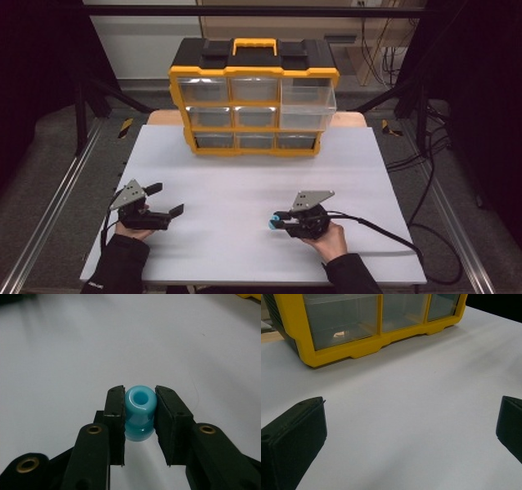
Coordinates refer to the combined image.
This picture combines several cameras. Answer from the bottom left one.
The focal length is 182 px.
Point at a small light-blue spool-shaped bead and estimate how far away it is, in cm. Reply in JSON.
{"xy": [139, 410], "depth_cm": 9.2}
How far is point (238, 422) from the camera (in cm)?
15.7
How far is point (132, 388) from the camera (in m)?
0.099
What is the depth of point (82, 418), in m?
0.172
